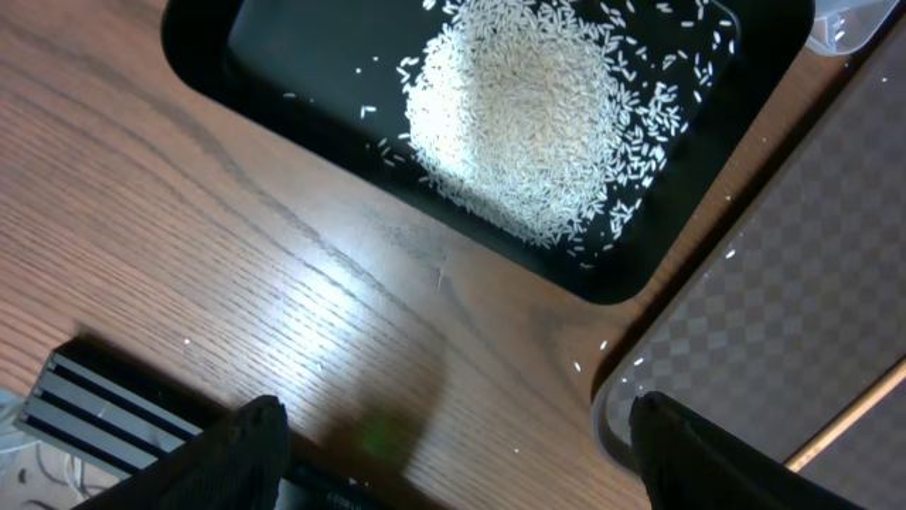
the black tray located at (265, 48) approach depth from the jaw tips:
20.2 centimeters
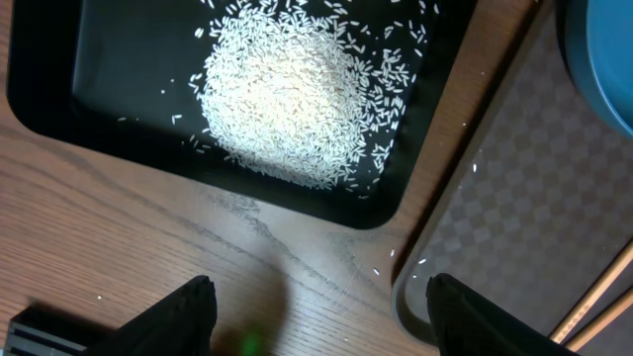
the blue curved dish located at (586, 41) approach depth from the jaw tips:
13.3 centimeters
